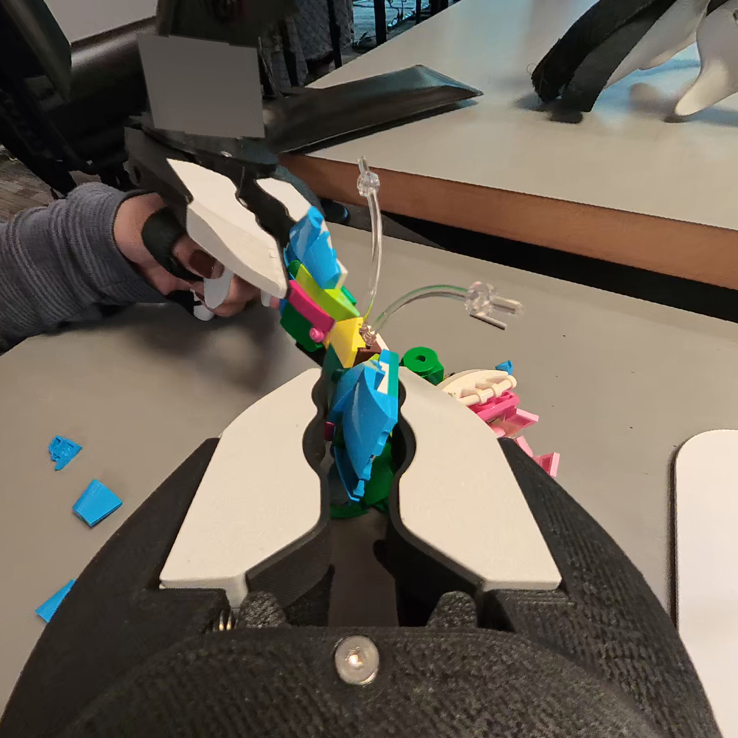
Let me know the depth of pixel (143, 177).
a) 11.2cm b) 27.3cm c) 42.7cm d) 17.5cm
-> d)
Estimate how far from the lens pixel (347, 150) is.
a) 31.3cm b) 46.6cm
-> a)
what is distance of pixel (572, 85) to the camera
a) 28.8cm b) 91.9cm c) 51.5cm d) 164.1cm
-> a)
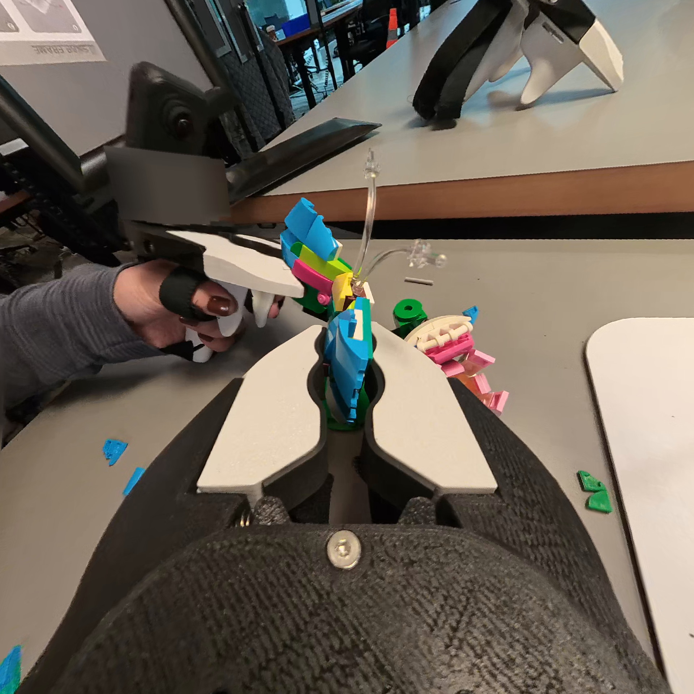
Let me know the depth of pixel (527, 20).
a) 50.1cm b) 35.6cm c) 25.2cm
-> c)
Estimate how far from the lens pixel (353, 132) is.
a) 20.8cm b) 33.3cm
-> b)
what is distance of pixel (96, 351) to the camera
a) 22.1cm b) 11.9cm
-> a)
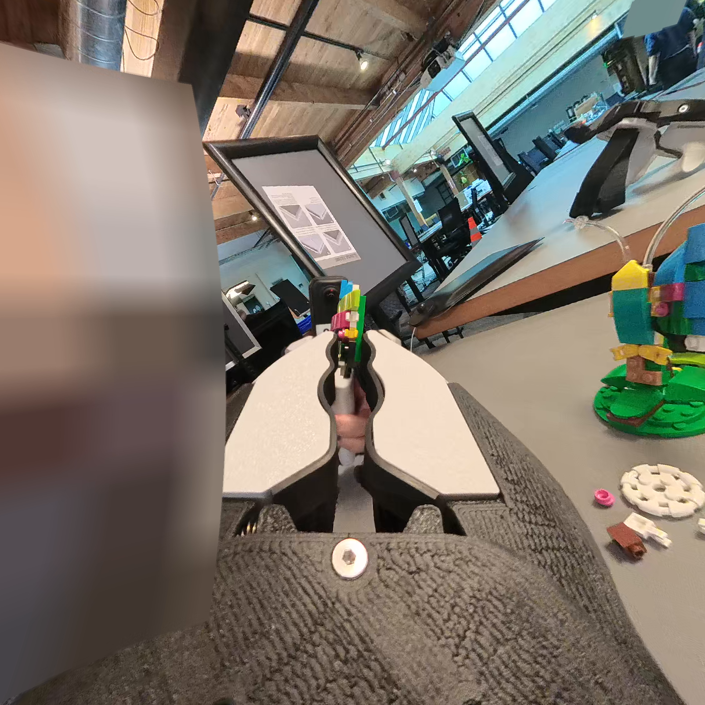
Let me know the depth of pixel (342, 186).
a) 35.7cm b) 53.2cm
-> b)
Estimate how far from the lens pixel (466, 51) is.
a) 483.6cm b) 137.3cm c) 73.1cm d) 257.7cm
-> a)
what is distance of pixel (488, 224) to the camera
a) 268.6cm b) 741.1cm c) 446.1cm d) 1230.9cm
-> c)
